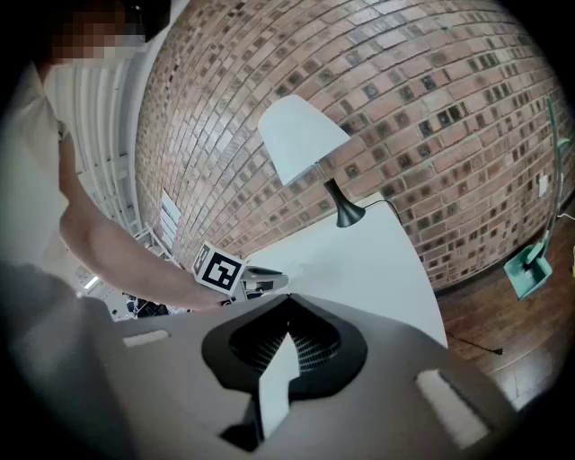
dist the spot at <293, 287> to the table at <376, 261>:
0.191 m
the table at <376, 261>/the spot at <293, 287> closer to camera:
the table at <376, 261>
farther of the spot at <223, 155> and the spot at <327, 233>:
the spot at <223, 155>
true distance the spot at <229, 129> to the spot at <327, 233>:
0.581 m
the spot at <289, 229> depth from viewpoint:
0.642 m
